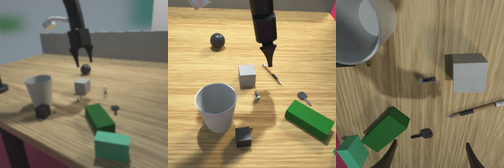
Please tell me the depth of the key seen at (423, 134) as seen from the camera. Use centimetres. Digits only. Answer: 33.9
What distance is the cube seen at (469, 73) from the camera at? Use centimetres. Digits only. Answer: 21.0
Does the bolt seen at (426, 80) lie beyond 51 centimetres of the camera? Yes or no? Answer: no
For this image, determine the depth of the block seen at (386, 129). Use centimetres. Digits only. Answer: 31.5
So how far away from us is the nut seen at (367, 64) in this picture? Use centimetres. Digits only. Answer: 28.4
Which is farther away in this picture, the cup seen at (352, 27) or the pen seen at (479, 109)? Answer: pen
